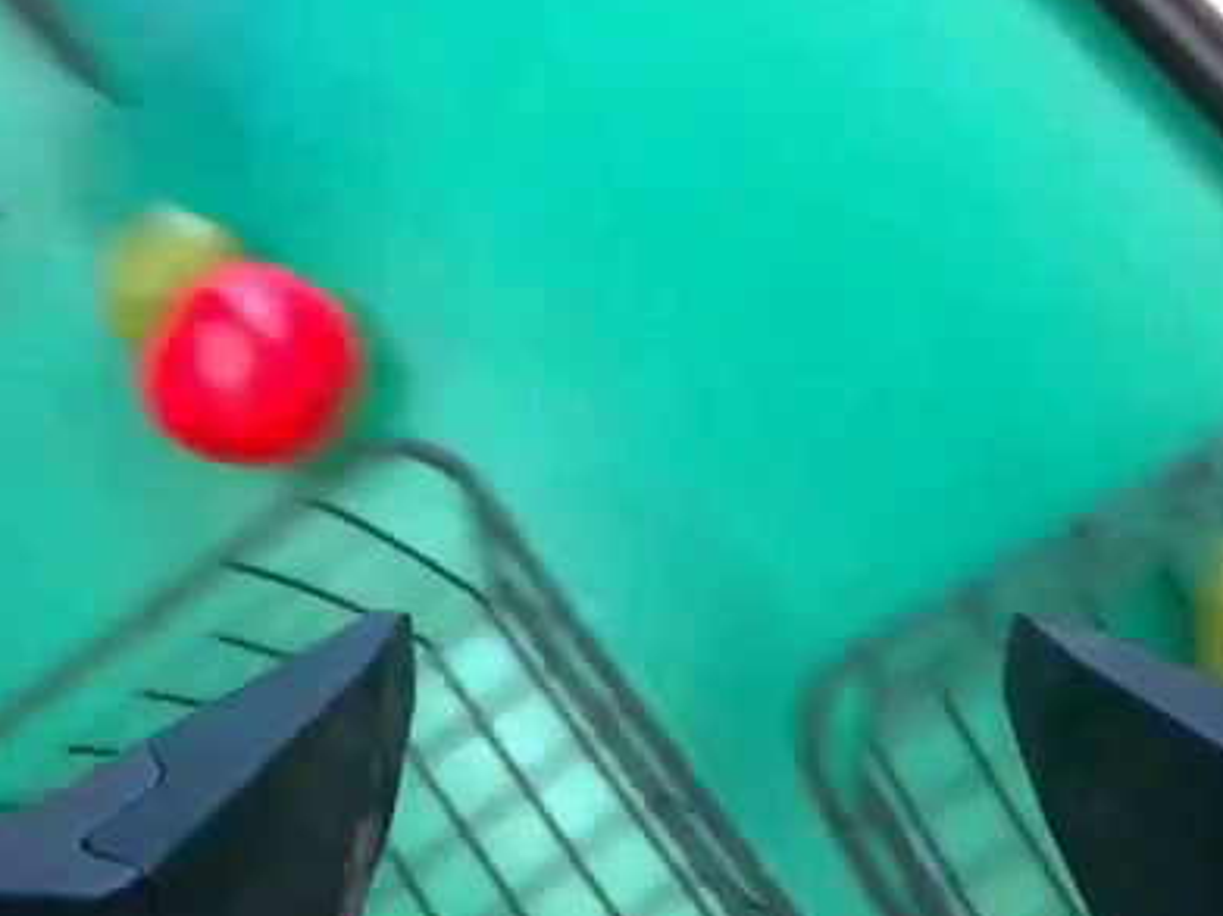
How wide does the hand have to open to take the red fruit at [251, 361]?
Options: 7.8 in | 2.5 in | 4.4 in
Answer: 2.5 in
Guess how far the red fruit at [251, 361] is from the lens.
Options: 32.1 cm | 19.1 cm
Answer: 32.1 cm
